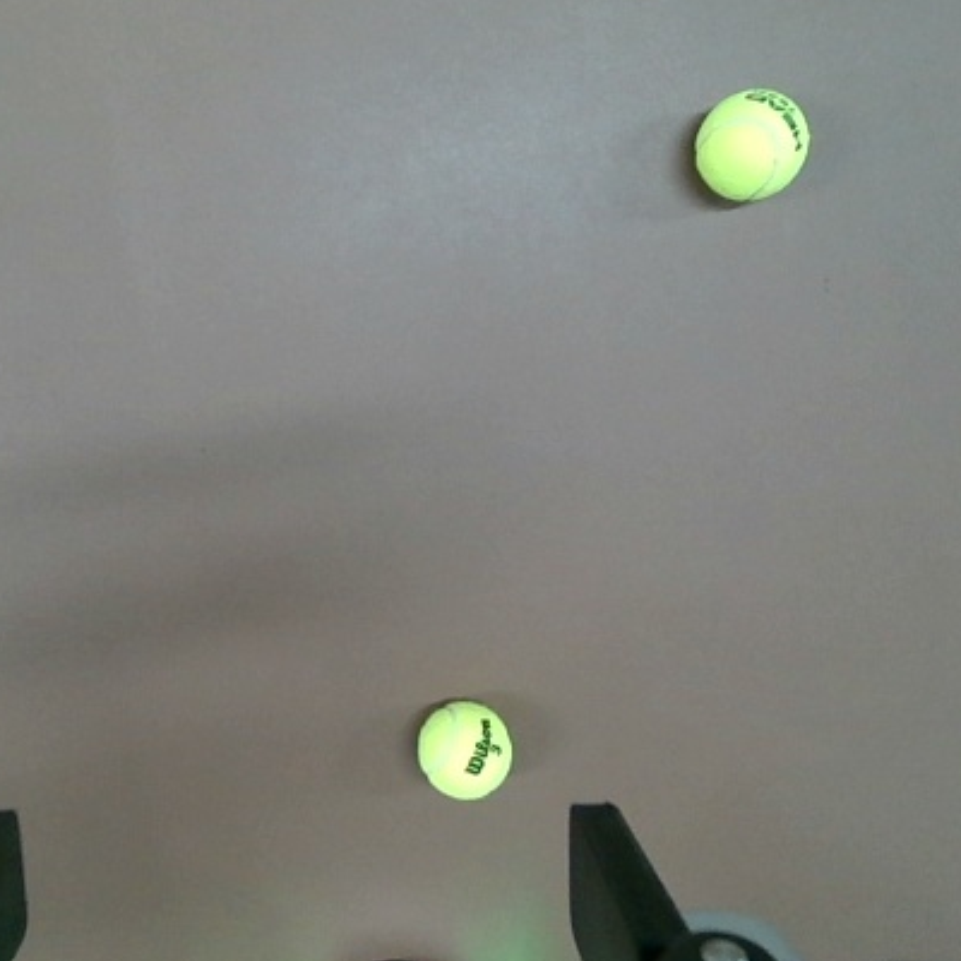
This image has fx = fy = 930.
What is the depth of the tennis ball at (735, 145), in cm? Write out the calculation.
True size ≈ 6.6 cm
Edges: (695, 145), (808, 145)
Apparent size = 808 - 695 = 113 px
Distance = focal length * true size / apparent size = 930 * 6.6 / 113 = 54.3 cm
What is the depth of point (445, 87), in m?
0.611
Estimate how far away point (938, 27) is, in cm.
59.9
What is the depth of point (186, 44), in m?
0.606
